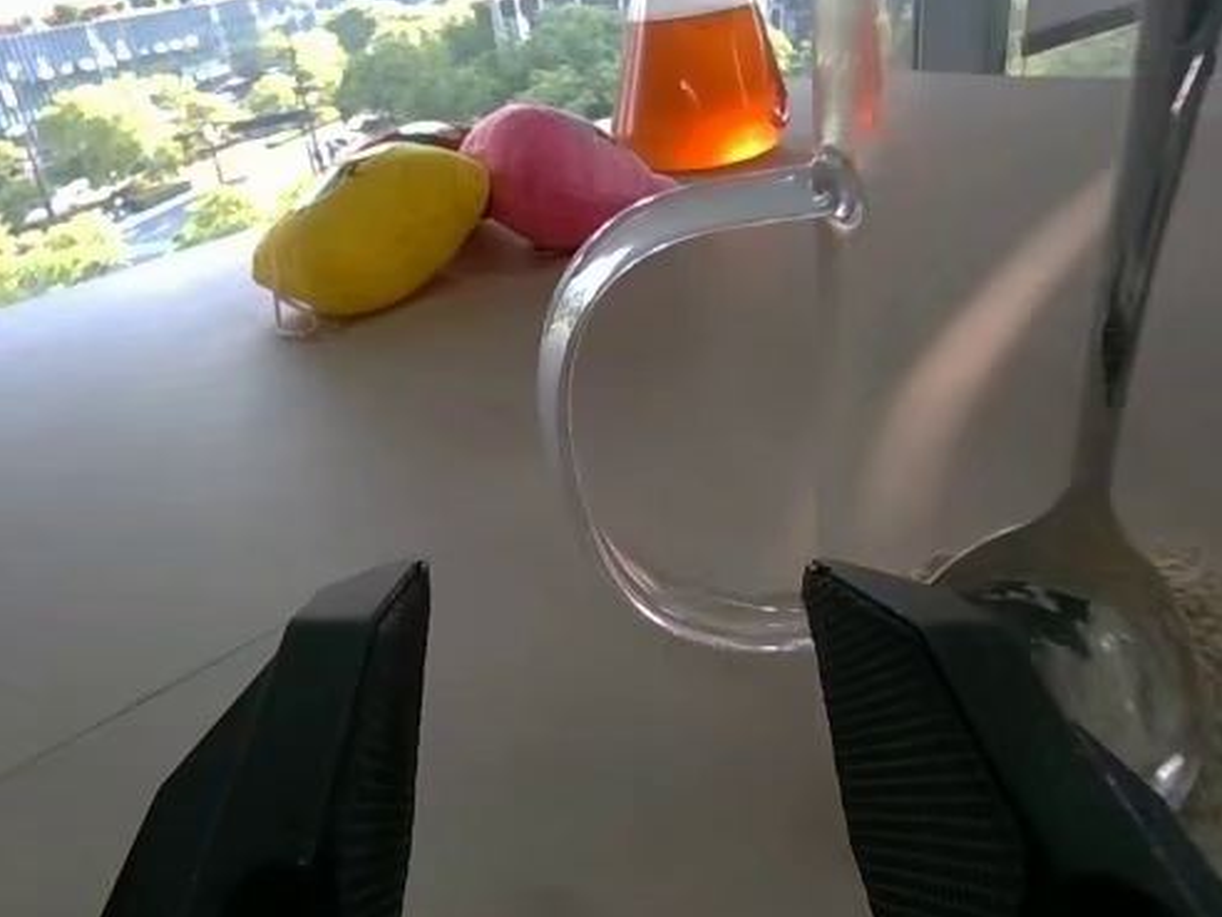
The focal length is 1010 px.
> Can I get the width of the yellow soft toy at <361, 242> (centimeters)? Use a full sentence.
The breadth of the yellow soft toy at <361, 242> is about 5.0 centimeters.
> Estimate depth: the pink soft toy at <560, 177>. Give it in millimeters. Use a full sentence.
The depth of the pink soft toy at <560, 177> is 370 millimeters.
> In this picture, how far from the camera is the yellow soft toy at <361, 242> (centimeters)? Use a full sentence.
From the viewpoint of this photo, the yellow soft toy at <361, 242> is 35.5 centimeters away.
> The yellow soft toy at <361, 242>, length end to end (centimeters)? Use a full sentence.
The maximum extent of the yellow soft toy at <361, 242> is roughly 8.0 centimeters.
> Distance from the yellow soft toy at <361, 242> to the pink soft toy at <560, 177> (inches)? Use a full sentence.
The distance from the pink soft toy at <560, 177> to the yellow soft toy at <361, 242> is 3.1 inches.
